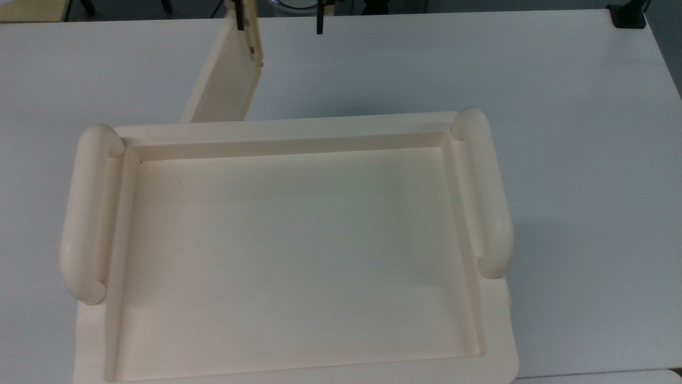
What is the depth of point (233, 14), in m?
0.550
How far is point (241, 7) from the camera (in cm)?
55.4
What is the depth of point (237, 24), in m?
0.555
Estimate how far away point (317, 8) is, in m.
0.542
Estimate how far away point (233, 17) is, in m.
0.553
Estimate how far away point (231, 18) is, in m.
0.554
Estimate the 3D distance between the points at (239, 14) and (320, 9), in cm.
9.4
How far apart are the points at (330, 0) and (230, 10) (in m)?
0.115
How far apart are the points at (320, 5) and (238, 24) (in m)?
0.098
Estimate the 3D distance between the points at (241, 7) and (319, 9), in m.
0.092
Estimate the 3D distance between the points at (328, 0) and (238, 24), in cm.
10.9
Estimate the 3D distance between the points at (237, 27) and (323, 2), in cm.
10.6
